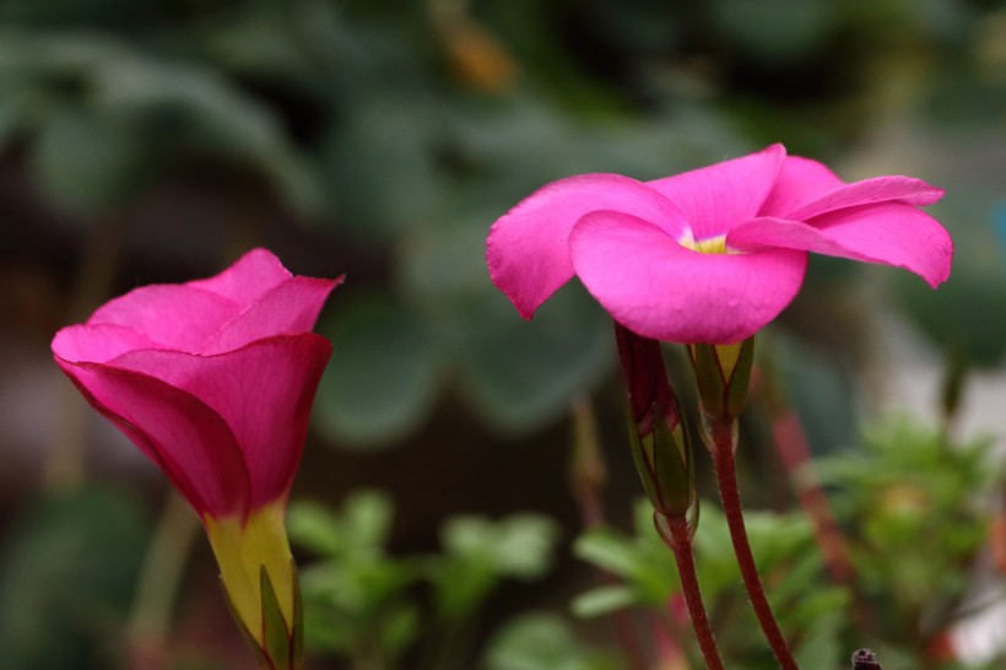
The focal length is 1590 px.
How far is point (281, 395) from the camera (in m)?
0.128
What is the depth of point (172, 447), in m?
0.129
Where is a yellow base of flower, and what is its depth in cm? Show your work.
Pixel: (250, 562)
Edges: (245, 519), (263, 646)
Span in the image = sqrt((263 - 245)^2 + (646 - 519)^2) = 128 px
Physical span: about 1.1 cm
Depth = focal length * physical span / span in the image = 1590 * 1.1 / 128 = 13.7 cm
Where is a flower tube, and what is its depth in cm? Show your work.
Pixel: (217, 415)
Edges: (184, 286), (287, 665)
Span in the image = sqrt((287 - 184)^2 + (665 - 286)^2) = 393 px
Physical span: about 3.2 cm
Depth = focal length * physical span / span in the image = 1590 * 3.2 / 393 = 12.9 cm
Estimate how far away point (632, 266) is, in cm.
11.2
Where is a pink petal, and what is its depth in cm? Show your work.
Pixel: (680, 281)
Edges: (572, 257), (788, 303)
Span in the image = sqrt((788 - 572)^2 + (303 - 257)^2) = 221 px
Physical span: about 1.5 cm
Depth = focal length * physical span / span in the image = 1590 * 1.5 / 221 = 10.8 cm
